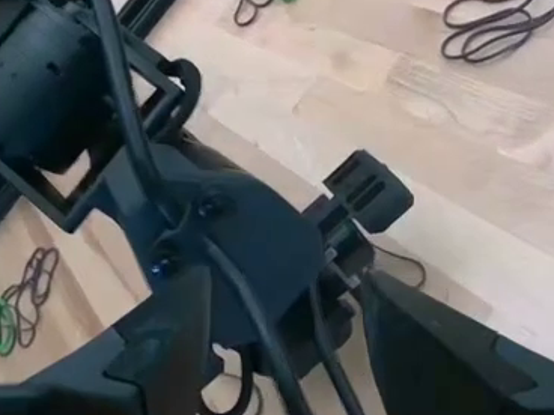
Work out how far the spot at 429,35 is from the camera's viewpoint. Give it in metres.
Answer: Its depth is about 0.428 metres.
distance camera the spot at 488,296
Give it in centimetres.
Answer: 32.1 centimetres.
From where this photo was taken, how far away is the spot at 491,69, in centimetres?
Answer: The depth is 38.5 centimetres.
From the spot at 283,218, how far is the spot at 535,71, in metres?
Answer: Estimated: 0.284 metres.
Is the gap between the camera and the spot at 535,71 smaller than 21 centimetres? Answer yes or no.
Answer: no
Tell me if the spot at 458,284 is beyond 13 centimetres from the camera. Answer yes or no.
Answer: yes
